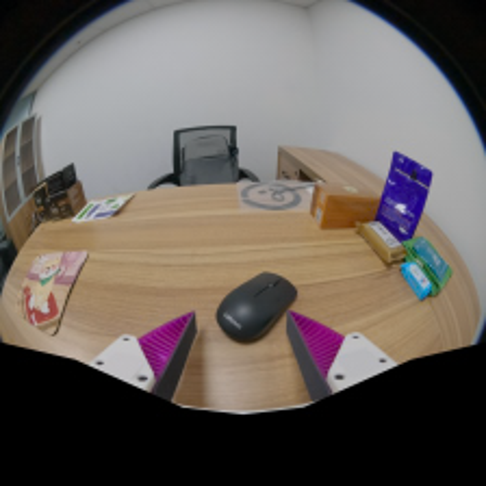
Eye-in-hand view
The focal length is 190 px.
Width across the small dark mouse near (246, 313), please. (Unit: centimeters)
Best guess: 5.4 cm.
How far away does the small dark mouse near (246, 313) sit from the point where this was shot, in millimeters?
Approximately 188 mm.
